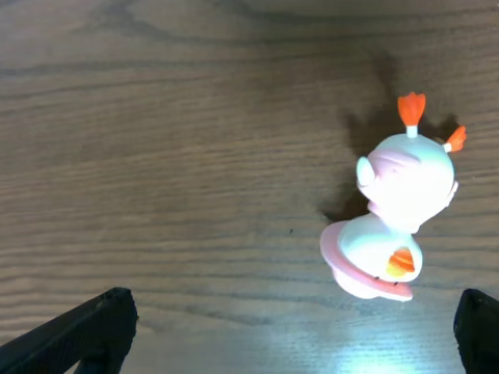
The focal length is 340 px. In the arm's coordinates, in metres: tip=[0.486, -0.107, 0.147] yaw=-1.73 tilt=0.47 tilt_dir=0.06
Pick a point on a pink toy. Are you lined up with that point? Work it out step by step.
Pink toy: pixel (405, 182)
Going straight down, the gripper lands at: (311, 235)
Error right in the image ~ 0.056 m
Error up in the image ~ 0.037 m
Image right, in the arm's axes = (cos(yaw), sin(yaw)) = (cos(-1.73), sin(-1.73)) = (-0.159, -0.987)
Image up, in the arm's axes = (-sin(yaw), cos(yaw)) = (0.987, -0.159)
Move = error right * image right + error up * image up = 0.056 * (-0.159, -0.987) + 0.037 * (0.987, -0.159) = (0.028, -0.061) m
Target = tip + move = (0.486, -0.107) + (0.028, -0.061) = (0.514, -0.168) m
Distance to move = sqrt(0.028**2 + (-0.061)**2) = 0.067 m
Lined up (within 0.02 m)? 0.067 >= 0.02, so no
